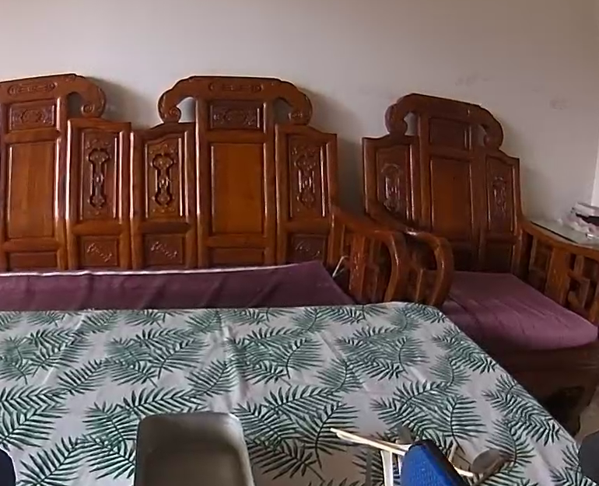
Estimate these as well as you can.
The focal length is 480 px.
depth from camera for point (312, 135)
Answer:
1.65 meters
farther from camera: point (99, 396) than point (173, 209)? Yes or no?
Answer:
No
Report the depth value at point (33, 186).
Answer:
1.44 meters
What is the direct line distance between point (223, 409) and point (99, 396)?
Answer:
0.18 meters
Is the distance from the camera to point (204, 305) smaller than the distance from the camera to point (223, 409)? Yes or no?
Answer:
No
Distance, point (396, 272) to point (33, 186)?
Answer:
1.20 meters
